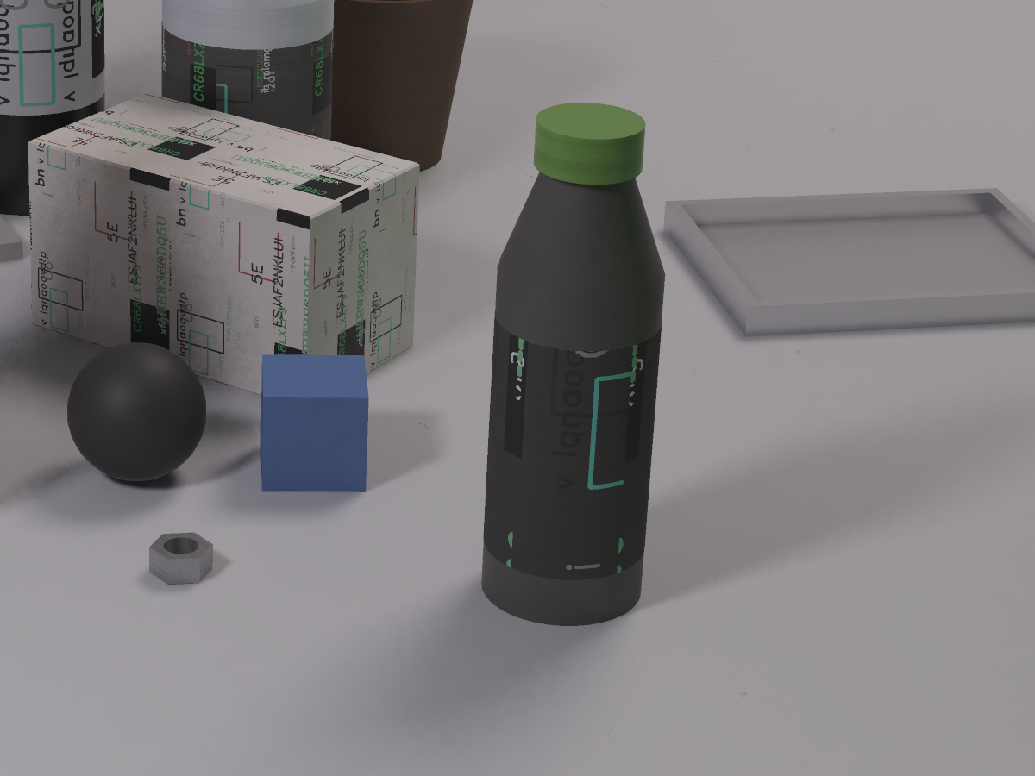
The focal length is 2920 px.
The depth gap between the nut at (180,558) and the farther tray at (861,259) is 25 cm.
Seen from the camera, the box at (221,239) lies at a depth of 95 cm.
The image puts the spot at (348,320) at a depth of 97 cm.
The distance between the camera and the ball at (136,411) comes out to 88 cm.
Of the spot at (43,63) and the spot at (696,625), the one farther from the camera is the spot at (43,63).
The ball at (136,411) lies at a distance from the tray at (861,259) of about 33 cm.
